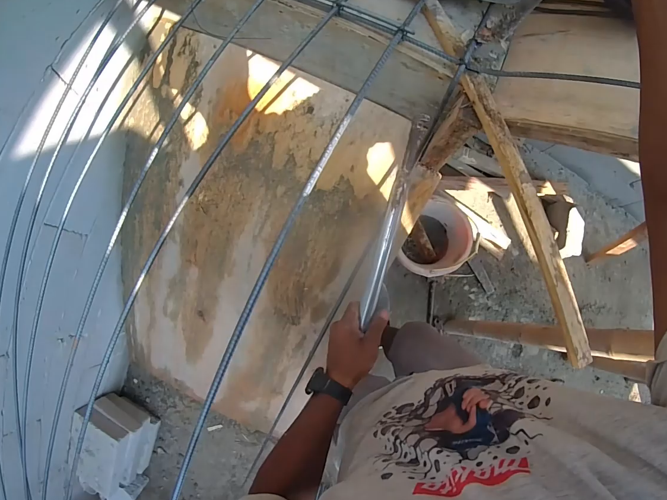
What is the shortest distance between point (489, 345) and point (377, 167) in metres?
1.077

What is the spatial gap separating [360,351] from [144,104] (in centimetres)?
72.1

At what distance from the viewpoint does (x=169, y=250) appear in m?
0.919

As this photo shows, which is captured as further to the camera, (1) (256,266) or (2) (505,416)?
(1) (256,266)

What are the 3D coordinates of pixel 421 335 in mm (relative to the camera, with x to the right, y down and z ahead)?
(216, 218, 878)

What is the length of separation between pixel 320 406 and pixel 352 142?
18.59 inches

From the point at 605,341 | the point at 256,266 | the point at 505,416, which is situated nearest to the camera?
the point at 505,416

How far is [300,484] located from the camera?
43.0 centimetres

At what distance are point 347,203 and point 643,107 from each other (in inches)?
22.99

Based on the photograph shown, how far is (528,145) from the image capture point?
1.491 metres

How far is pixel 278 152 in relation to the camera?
717mm

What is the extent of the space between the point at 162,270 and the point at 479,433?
0.926 metres

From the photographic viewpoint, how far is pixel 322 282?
852mm

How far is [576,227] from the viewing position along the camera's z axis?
128.4 centimetres

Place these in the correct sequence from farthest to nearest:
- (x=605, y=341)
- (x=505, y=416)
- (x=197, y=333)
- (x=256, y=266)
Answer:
(x=197, y=333) > (x=256, y=266) > (x=605, y=341) > (x=505, y=416)

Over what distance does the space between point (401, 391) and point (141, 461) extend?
1367 millimetres

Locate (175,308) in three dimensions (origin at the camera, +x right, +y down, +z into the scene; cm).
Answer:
(-49.2, 18.3, 104.4)

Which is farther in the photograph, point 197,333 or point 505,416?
point 197,333

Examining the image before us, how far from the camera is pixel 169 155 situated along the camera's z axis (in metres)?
0.784

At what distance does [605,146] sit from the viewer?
0.373m

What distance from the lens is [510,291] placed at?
145.1cm

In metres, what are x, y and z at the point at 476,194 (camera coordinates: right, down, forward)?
(0.622, -0.240, 1.499)
